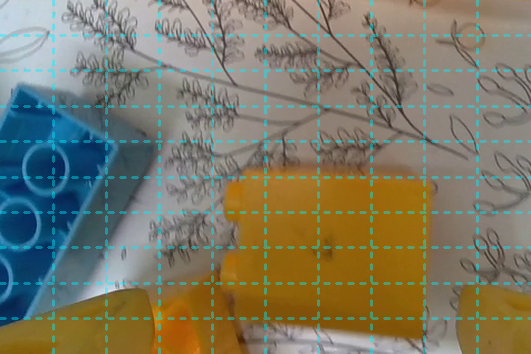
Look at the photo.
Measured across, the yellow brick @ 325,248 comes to 4 centimeters.
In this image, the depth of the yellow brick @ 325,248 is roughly 9 centimeters.
